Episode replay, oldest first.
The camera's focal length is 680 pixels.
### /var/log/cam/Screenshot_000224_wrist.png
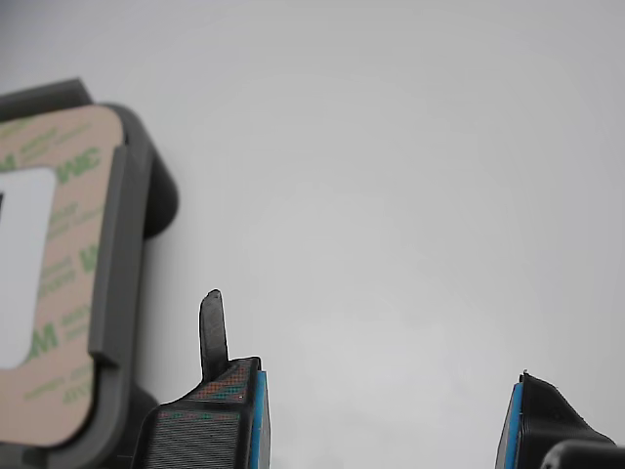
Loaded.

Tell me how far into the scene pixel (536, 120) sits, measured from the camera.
0.347 metres
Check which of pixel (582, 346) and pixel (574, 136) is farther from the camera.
Pixel (574, 136)
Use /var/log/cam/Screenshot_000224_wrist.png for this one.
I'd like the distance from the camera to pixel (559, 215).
0.321 metres
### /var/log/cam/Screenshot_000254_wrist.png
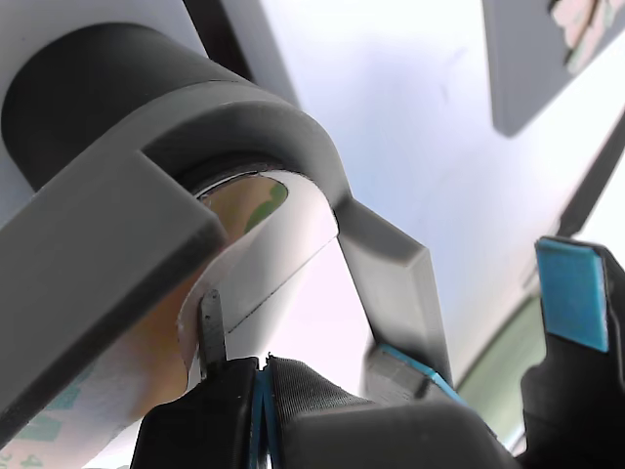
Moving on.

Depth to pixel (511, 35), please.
0.310 metres
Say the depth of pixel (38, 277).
0.086 metres
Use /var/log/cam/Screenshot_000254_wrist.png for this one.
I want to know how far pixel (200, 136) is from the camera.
0.104 metres
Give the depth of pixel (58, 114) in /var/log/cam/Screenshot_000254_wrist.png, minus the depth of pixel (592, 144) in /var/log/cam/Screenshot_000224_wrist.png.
-0.221 metres
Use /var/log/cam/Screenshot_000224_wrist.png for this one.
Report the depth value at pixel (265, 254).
0.327 metres
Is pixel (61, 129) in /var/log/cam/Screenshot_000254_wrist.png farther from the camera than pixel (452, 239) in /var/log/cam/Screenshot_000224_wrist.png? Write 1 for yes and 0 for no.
0
